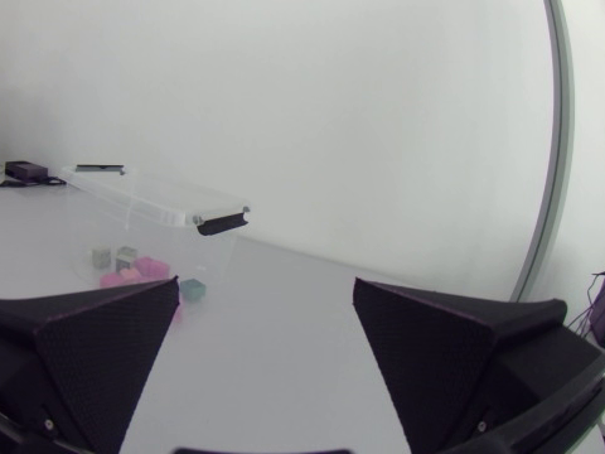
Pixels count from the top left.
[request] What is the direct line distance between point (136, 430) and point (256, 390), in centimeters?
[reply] 14.3 centimeters.
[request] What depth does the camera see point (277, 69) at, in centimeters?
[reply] 71.8 centimeters.
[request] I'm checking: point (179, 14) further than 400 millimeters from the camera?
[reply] Yep.
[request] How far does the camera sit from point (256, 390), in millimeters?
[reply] 286 millimeters.
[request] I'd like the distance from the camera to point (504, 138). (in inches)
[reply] 27.5 inches.
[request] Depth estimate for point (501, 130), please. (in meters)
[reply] 0.694 meters.
